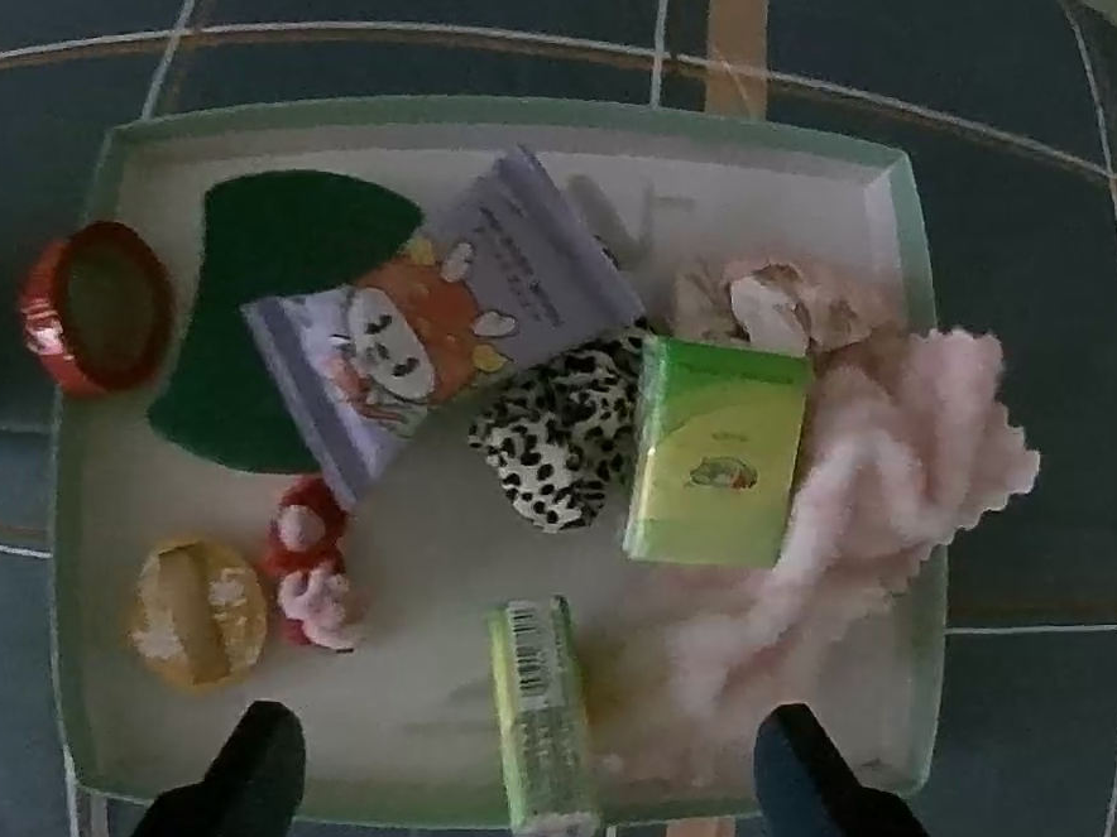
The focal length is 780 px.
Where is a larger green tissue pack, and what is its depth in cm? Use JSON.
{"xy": [718, 451], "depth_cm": 21.3}
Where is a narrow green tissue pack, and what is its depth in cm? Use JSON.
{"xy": [543, 722], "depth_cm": 19.7}
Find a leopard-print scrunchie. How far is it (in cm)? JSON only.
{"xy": [560, 445], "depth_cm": 21.6}
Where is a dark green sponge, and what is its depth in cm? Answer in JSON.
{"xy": [252, 244], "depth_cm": 22.8}
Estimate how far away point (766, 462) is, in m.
0.22
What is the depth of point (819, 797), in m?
0.09
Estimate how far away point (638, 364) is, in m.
0.23
